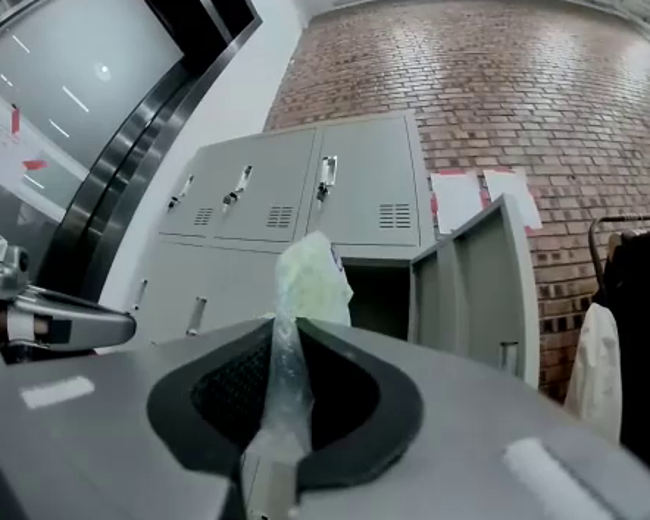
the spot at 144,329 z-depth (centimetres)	56.0
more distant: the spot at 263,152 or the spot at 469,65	spot at 469,65
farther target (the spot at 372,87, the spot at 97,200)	spot at 372,87
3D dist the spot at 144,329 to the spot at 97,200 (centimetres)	54.7
